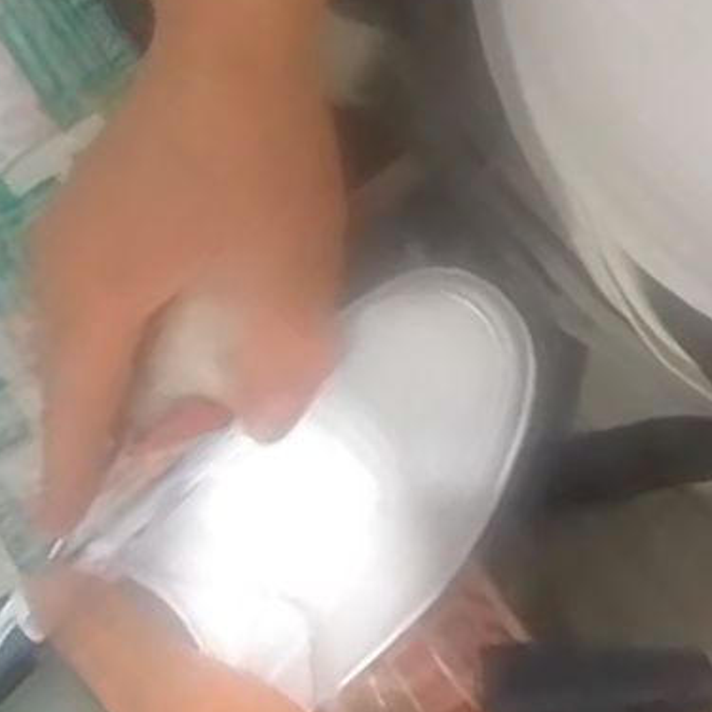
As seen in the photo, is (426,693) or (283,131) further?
(426,693)

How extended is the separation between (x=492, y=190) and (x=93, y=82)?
0.628 ft

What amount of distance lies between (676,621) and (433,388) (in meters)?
0.167

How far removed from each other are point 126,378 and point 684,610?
29.5cm

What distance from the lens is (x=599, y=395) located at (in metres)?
0.551

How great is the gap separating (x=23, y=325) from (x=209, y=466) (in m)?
0.153

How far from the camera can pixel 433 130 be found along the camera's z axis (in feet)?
1.709

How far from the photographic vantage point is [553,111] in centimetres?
43.1

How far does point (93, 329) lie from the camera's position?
35.8 cm

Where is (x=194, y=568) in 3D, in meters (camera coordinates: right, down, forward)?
(-0.053, 0.070, 0.423)

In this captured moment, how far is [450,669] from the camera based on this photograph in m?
0.511

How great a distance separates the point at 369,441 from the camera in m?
0.462

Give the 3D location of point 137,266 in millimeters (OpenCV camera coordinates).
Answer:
(-60, -25, 351)

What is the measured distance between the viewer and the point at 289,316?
0.346 meters

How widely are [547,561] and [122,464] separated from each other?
237 millimetres

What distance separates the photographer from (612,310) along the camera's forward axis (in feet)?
1.653

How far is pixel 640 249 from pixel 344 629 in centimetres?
17.4

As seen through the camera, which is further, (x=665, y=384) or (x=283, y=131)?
(x=665, y=384)

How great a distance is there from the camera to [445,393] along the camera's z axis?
1.573 ft

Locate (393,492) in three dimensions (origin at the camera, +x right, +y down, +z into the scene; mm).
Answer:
(15, 50, 462)
